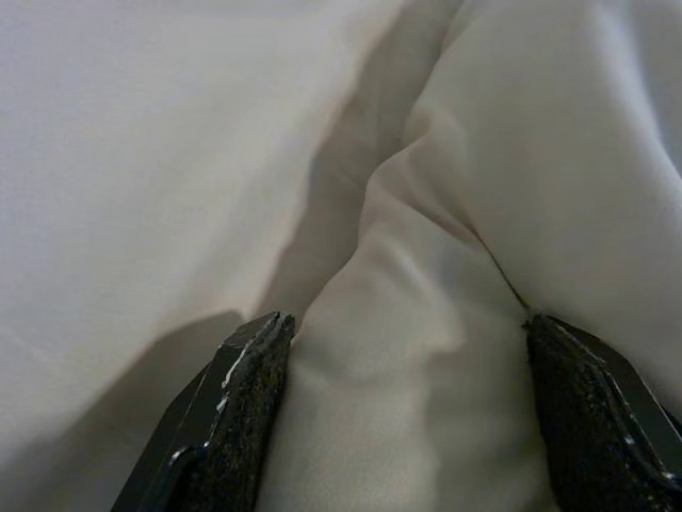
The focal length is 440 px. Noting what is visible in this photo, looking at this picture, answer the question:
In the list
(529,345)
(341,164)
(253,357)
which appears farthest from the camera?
(341,164)

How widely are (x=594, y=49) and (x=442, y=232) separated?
5.7cm

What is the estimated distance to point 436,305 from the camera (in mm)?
104

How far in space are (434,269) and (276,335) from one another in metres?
0.043

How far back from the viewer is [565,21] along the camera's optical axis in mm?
113

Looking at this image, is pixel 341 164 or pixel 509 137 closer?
pixel 509 137

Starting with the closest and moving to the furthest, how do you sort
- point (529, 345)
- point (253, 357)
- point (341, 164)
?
point (253, 357)
point (529, 345)
point (341, 164)

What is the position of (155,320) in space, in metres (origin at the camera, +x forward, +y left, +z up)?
(0.106, 0.046, -0.016)

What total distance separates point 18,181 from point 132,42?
5.5 centimetres

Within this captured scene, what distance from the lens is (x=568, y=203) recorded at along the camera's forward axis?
9.9 cm

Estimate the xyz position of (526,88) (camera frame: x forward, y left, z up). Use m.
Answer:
(0.117, -0.049, 0.046)

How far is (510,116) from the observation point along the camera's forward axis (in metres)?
0.117

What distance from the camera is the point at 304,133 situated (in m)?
0.168

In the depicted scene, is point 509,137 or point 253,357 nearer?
point 253,357

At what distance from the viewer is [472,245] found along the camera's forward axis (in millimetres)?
116

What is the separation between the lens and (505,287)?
11.3 cm

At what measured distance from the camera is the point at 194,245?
0.389 ft

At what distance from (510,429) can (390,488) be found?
3.4cm

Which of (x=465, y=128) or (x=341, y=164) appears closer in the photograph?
(x=465, y=128)

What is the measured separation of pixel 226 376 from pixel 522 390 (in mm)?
68

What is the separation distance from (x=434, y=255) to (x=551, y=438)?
4.9 centimetres

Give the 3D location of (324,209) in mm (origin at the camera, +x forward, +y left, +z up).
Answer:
(164, 8, 18)

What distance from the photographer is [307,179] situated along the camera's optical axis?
163 mm
